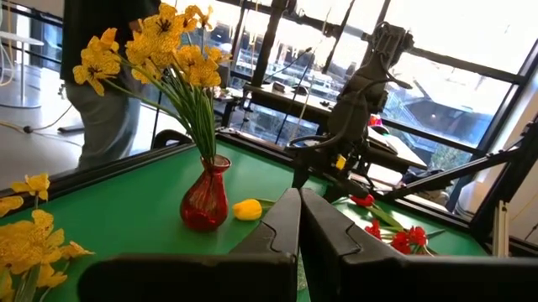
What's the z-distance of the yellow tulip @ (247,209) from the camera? Around 42.9 centimeters
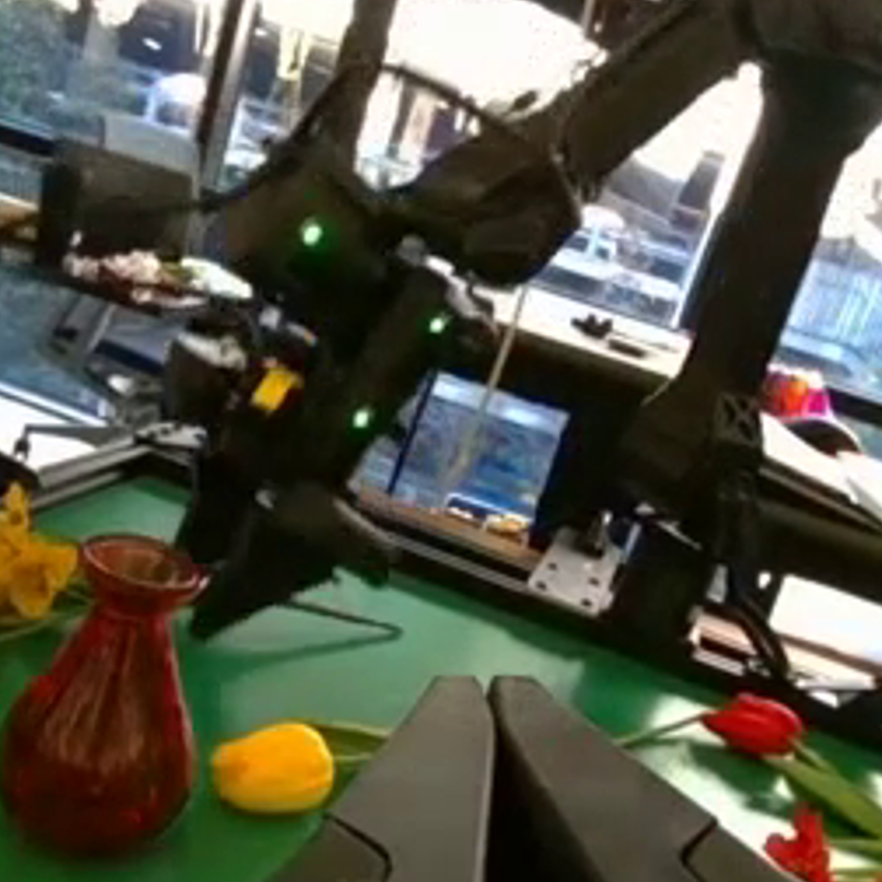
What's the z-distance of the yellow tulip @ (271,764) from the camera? Around 42.9 centimeters
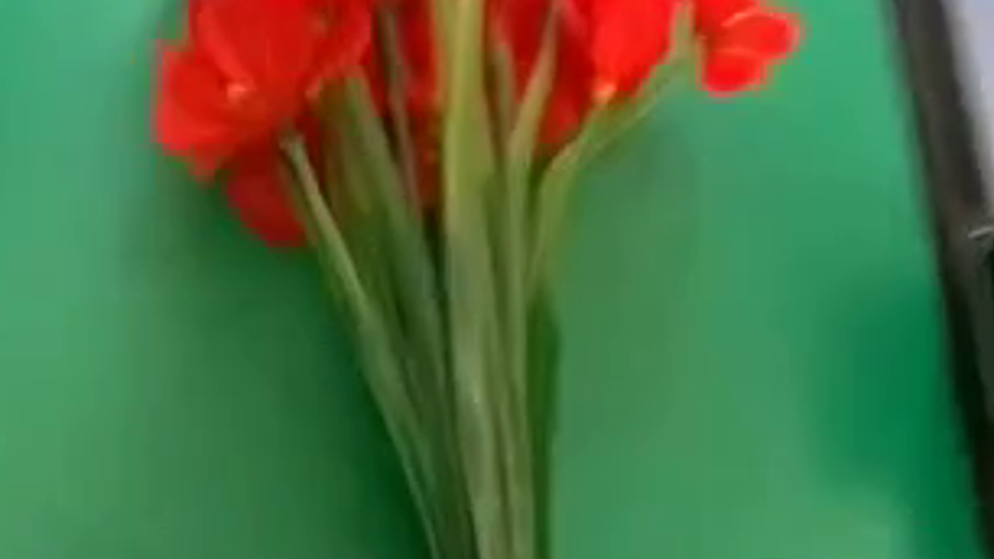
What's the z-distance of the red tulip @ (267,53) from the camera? Around 16.5 centimeters
